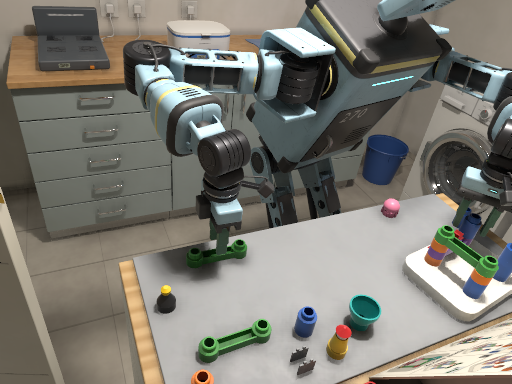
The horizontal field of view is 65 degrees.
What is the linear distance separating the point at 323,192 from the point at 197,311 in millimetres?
849

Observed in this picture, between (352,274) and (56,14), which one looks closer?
(352,274)

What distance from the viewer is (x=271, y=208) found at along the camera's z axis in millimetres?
1392

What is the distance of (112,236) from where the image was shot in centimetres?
205.8

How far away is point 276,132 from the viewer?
3.887ft

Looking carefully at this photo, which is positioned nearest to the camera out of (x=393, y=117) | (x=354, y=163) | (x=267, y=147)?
(x=267, y=147)

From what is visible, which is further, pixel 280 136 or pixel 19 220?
pixel 19 220

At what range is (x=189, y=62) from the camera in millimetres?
829

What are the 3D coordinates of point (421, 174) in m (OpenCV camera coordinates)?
(0.969, -0.102, 2.334)

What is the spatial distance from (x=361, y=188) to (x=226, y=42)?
1.36 m

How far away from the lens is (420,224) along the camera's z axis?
1.00 metres

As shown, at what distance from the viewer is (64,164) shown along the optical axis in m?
1.73

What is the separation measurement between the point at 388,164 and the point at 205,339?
2222 millimetres

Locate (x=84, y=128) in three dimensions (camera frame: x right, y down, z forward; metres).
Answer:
(-0.717, -0.266, 1.667)

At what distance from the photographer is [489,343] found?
0.61 m

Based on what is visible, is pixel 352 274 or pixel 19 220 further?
pixel 19 220

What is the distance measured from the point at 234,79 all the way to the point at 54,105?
1.02 metres

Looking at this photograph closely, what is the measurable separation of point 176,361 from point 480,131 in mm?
1881

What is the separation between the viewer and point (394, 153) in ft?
9.14

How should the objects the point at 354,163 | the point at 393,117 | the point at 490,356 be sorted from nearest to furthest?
the point at 490,356 → the point at 354,163 → the point at 393,117

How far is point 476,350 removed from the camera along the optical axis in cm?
59.3

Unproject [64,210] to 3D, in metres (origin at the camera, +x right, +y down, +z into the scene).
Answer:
(-0.892, 0.086, 1.857)

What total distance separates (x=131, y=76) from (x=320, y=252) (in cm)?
54.8
